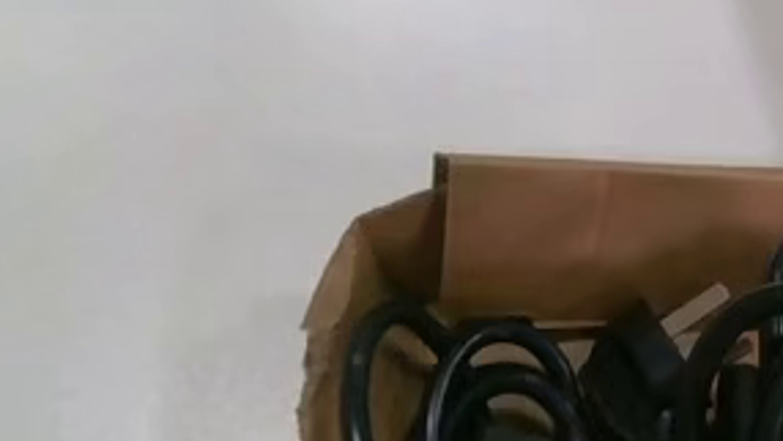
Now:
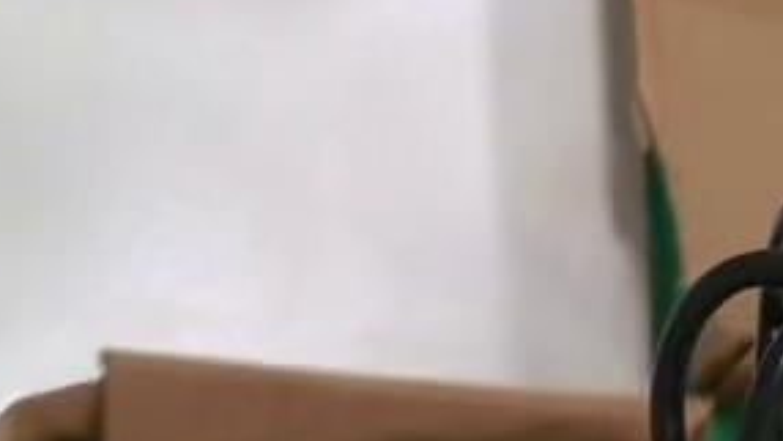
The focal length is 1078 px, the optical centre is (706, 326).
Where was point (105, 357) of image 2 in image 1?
[441, 162]
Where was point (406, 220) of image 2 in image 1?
[660, 54]
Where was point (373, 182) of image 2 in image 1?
[620, 20]
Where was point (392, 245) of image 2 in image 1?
[652, 78]
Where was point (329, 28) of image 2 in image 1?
out of view
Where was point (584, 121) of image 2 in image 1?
out of view
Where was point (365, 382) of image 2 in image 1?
[700, 167]
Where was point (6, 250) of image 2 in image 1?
[283, 112]
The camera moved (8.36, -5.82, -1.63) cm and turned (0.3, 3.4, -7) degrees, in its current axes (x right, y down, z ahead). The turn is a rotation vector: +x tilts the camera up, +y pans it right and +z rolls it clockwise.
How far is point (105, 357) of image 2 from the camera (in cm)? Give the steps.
Match in image 1: (441, 162)
Lens distortion: small
Without the rotation = (441, 162) rotated by (-0.3, -3.4, 7) degrees = (395, 130)
Disparity in x = 395 - 105 = 290 px
Pixels from centre = 395 - 706 = -311 px
Depth = (focal length * move right - pixels from centre * move ahead) / disparity = (1078 * 8.36 - (-311) * (-1.63)) / 290 = (9012.08 - 506.93) / 290 = 8505.15 / 290 = 29.3 cm
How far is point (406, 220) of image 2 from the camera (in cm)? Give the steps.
Match in image 1: (660, 54)
Lens distortion: small
Without the rotation = (660, 54) rotated by (-0.3, -3.4, 7) degrees = (629, 52)
Disparity in x = 629 - 406 = 223 px
Pixels from centre = 629 - 706 = -77 px
Depth = (focal length * move right - pixels from centre * move ahead) / disparity = (1078 * 8.36 - (-77) * (-1.63)) / 223 = (9012.08 - 125.51) / 223 = 8886.57 / 223 = 39.9 cm
